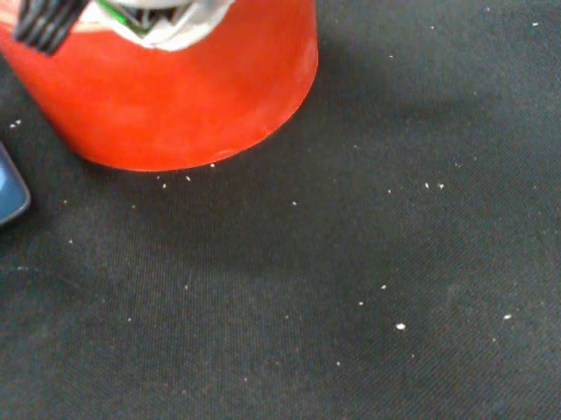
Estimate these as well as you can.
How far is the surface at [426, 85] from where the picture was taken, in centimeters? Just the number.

16.6

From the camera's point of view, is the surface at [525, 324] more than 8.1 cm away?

yes

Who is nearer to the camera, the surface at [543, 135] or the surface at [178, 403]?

surface at [178, 403]

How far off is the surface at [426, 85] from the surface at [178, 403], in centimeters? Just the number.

11.6

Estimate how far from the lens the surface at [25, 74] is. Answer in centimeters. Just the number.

13.8

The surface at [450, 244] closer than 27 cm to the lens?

yes

